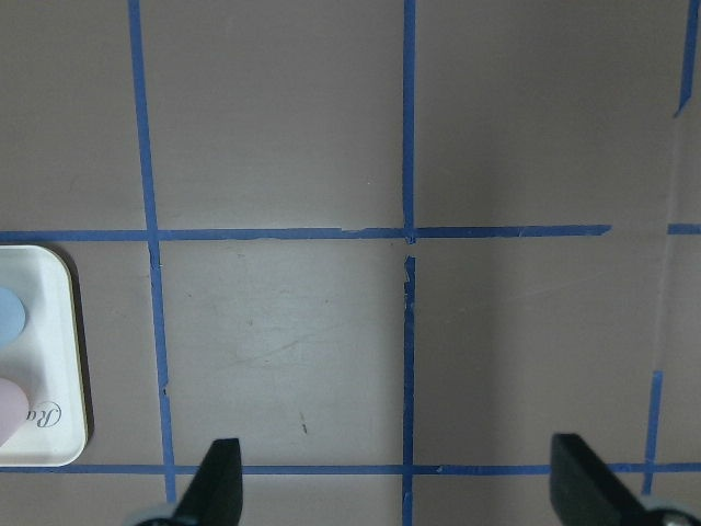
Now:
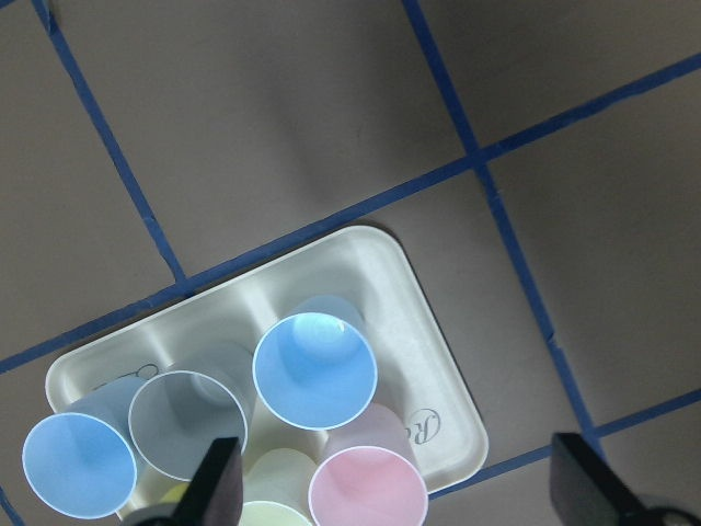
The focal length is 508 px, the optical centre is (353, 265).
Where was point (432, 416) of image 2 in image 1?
[55, 410]
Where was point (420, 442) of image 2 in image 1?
[40, 425]
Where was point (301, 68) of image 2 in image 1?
[48, 118]
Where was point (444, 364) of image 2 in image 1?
[77, 374]
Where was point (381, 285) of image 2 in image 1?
[51, 297]
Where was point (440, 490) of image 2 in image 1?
[45, 468]
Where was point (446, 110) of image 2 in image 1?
[142, 193]
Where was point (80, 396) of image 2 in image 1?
out of view
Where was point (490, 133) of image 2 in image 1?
[167, 223]
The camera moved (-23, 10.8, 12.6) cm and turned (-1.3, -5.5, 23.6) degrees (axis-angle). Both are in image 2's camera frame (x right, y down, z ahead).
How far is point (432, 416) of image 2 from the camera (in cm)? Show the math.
Same point in image 1: (55, 410)
Lens distortion: small
With the camera's turn undone = (55, 410) rotated by (1.3, 5.5, -23.6) degrees = (193, 484)
Parallax in x = 193 - 432 = -239 px
Pixels from centre = 193 - 353 = -160 px
Depth = (focal length * move right - pixels from centre * move ahead) / parallax = (508 * (-23) - (-160) * 12.6) / (-239) = (-11684 - (-2016)) / (-239) = -9668 / (-239) = 40.5 cm
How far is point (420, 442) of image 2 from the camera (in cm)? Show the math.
Same point in image 1: (40, 425)
Lens distortion: small
With the camera's turn undone = (40, 425) rotated by (1.3, 5.5, -23.6) degrees = (186, 502)
Parallax in x = 186 - 420 = -234 px
Pixels from centre = 186 - 353 = -167 px
Depth = (focal length * move right - pixels from centre * move ahead) / parallax = (508 * (-23) - (-167) * 12.6) / (-234) = (-11684 - (-2104.2)) / (-234) = -9579.8 / (-234) = 40.9 cm
